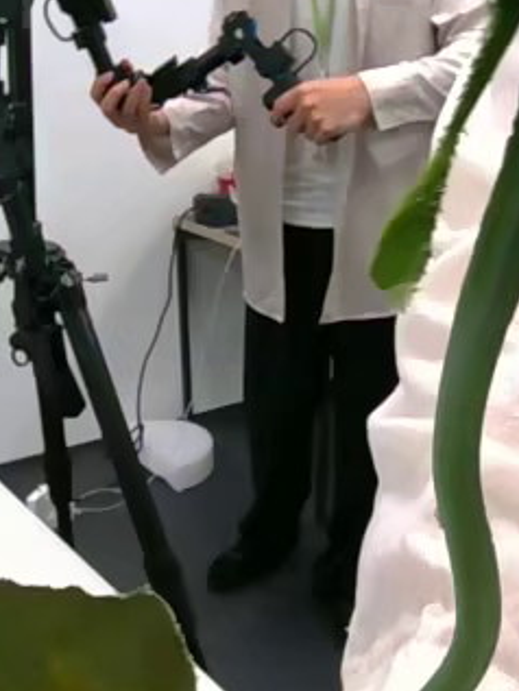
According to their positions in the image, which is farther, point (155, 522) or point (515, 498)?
point (155, 522)

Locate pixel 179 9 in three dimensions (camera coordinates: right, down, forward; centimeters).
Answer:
(-21.1, -89.9, 236.4)

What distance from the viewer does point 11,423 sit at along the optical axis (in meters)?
2.486

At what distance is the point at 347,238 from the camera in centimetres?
150.0

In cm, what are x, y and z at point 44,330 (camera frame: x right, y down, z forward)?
(-27.8, -1.8, 113.3)

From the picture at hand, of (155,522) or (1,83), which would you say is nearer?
(1,83)

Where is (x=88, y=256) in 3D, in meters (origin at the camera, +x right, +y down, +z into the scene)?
(-0.485, -0.251, 2.488)

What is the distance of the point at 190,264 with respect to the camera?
2663 mm

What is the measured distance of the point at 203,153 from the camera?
2.603 metres

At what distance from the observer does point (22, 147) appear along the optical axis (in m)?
1.053

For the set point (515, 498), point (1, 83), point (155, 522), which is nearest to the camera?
point (515, 498)

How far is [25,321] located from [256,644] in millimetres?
987

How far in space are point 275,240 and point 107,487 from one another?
46.25 inches

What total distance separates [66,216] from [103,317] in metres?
0.320

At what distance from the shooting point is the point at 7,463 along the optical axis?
8.243 ft

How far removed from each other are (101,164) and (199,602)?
123.2 centimetres

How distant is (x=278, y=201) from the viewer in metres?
1.498

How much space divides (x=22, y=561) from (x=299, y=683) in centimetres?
101.4

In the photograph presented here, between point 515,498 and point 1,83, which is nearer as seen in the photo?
point 515,498

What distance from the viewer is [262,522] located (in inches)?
75.78

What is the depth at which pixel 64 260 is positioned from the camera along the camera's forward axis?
45.78 inches

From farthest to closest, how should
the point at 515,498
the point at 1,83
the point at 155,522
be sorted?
the point at 155,522, the point at 1,83, the point at 515,498

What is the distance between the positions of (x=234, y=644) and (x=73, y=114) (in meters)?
1.432
